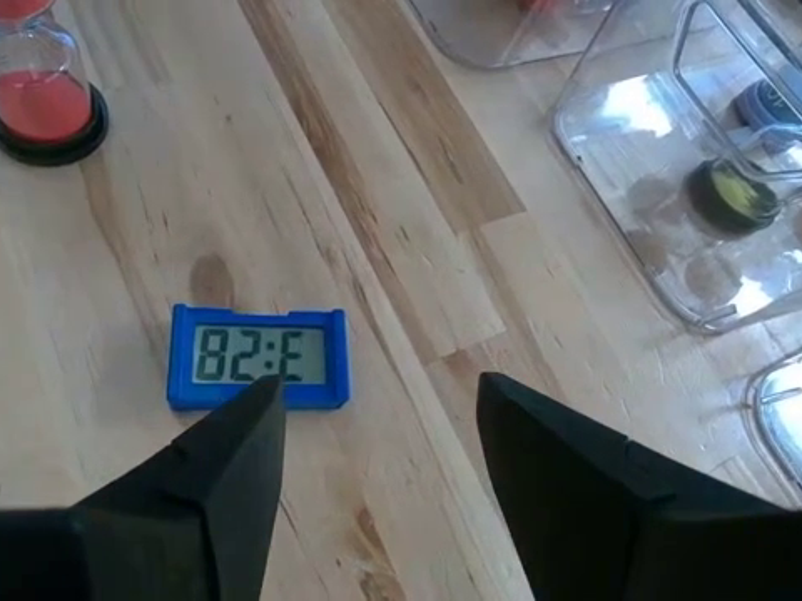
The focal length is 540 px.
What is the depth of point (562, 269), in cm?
25.1
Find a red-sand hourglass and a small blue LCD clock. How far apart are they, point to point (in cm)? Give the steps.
Red-sand hourglass: at (45, 111), depth ≈ 20.3 cm
Small blue LCD clock: at (231, 348), depth ≈ 19.1 cm
Difference across the image ≈ 11.5 cm
Depth difference = 20.3 - 19.1 = 1.2 cm
Distance = √(difference across the image² + depth difference²) = √(11.5² + 1.2²) = 11.6 cm
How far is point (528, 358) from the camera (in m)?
0.229
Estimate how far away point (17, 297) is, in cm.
19.4
